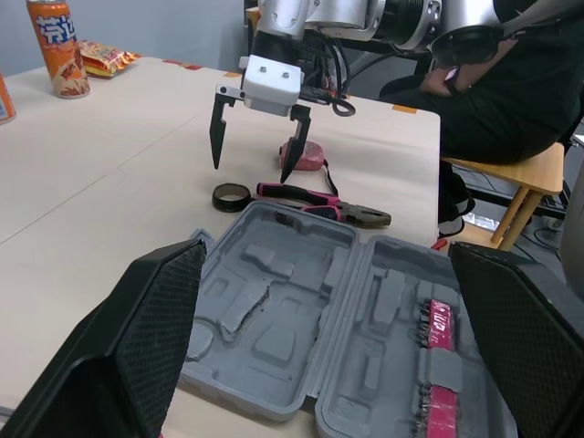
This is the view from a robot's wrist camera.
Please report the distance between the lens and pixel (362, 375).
Roughly 9.9 inches

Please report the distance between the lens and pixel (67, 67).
Roughly 22.7 inches

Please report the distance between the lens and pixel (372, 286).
Roughly 12.4 inches

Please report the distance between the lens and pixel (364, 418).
Roughly 9.0 inches

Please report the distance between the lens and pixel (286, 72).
Roughly 12.3 inches

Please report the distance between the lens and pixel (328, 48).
Roughly 14.1 inches

